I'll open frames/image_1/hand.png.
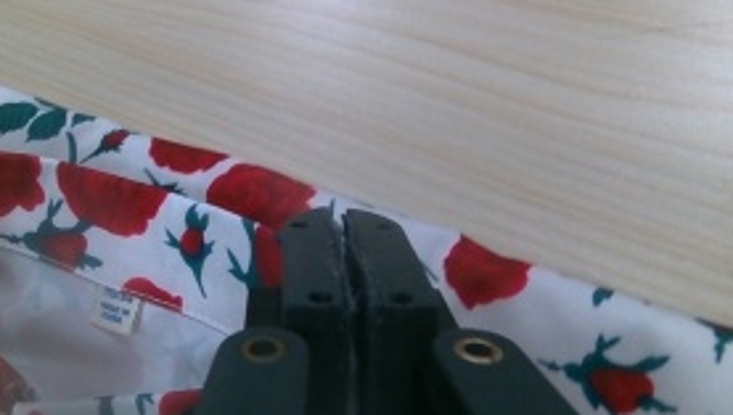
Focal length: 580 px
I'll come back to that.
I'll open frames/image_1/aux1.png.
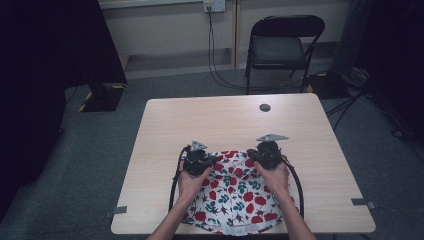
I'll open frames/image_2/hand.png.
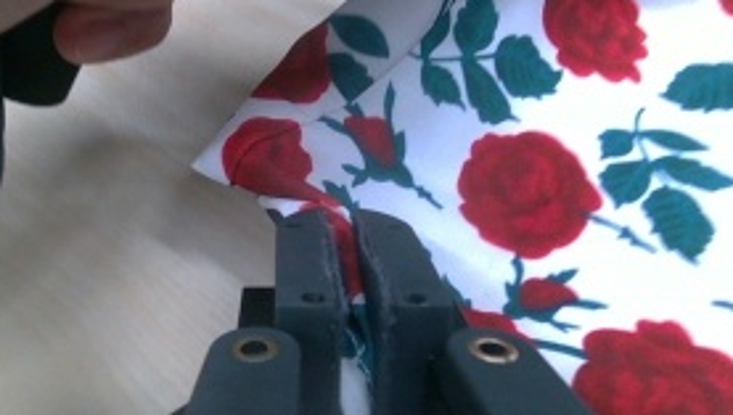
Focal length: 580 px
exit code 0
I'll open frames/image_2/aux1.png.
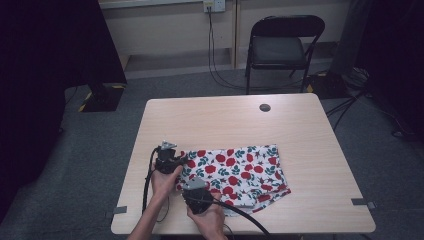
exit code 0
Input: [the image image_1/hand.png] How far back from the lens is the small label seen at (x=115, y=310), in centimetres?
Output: 15.1
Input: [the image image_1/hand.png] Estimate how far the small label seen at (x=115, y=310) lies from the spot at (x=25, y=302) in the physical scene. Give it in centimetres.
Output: 2.7
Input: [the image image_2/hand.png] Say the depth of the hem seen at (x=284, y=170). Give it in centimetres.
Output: 12.1
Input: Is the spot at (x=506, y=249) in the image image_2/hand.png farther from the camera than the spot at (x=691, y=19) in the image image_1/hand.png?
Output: no
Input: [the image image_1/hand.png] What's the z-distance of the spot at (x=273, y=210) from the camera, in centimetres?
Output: 16.8
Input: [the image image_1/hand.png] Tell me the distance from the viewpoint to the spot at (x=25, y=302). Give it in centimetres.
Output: 15.1
